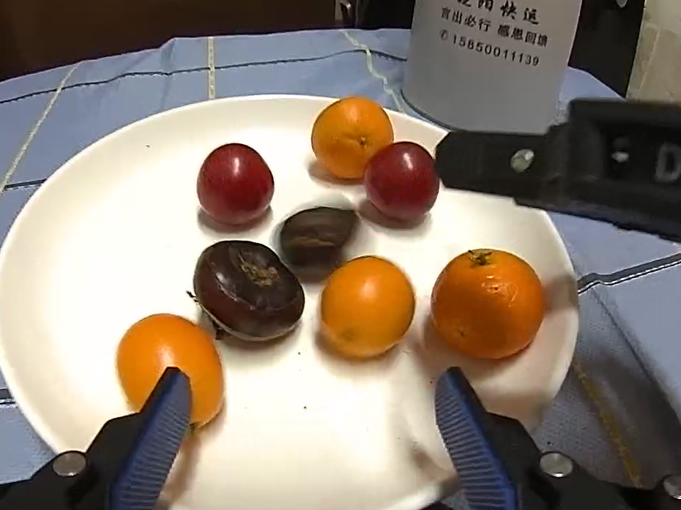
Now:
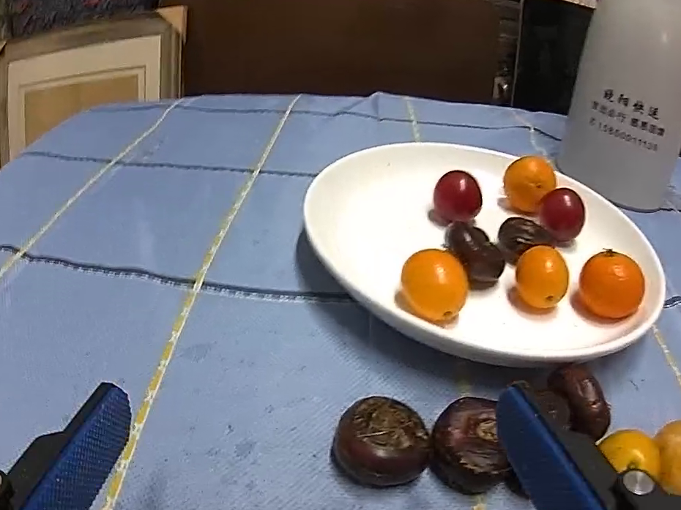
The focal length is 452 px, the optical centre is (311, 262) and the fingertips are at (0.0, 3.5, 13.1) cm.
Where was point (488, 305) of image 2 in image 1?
[279, 372]
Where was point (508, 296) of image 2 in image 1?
[315, 345]
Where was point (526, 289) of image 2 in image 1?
[340, 333]
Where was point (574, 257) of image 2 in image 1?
[424, 252]
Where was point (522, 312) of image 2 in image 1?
[339, 366]
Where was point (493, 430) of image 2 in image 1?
out of view
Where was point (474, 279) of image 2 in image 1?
[245, 341]
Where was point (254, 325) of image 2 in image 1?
out of view
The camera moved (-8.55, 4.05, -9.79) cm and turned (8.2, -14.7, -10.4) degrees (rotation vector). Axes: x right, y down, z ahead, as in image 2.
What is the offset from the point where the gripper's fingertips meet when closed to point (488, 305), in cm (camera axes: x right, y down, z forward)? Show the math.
In image 1: (279, 372)
Lens distortion: small
Without the rotation = (279, 372) rotated by (-8.2, 14.7, 10.4) degrees = (370, 448)
Shift in y = 448 - 305 = 143 px
Pixels from centre = 448 - 262 = 186 px
Depth = (focal length * move down - pixels from centre * move ahead) / shift = (452 * 4.05 - 186 * (-9.79)) / 143 = (1830.6 - (-1820.94)) / 143 = 3651.54 / 143 = 25.5 cm
Right of the camera: about 10.6 cm
Down from the camera: about 2.6 cm
Offset = (right, down, depth) - fingertips = (10.6, 2.6, 25.5) - (0.0, 3.5, 13.1) = (10.6, -0.9, 12.4) cm
Is that point where the fingertips would close? no
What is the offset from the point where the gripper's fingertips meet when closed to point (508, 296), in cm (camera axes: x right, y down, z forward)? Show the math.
In image 1: (315, 345)
Lens distortion: noticeable, but triangulation still works here
Without the rotation = (315, 345) rotated by (-8.2, 14.7, 10.4) degrees = (413, 428)
Shift in y = 428 - 296 = 132 px
Pixels from centre = 428 - 262 = 166 px
Depth = (focal length * move down - pixels from centre * move ahead) / shift = (452 * 4.05 - 166 * (-9.79)) / 132 = (1830.6 - (-1625.14)) / 132 = 3455.74 / 132 = 26.2 cm
Right of the camera: about 12.3 cm
Down from the camera: about 2.1 cm
Offset = (right, down, depth) - fingertips = (12.3, 2.1, 26.2) - (0.0, 3.5, 13.1) = (12.3, -1.4, 13.1) cm
Is that point where the fingertips would close? no
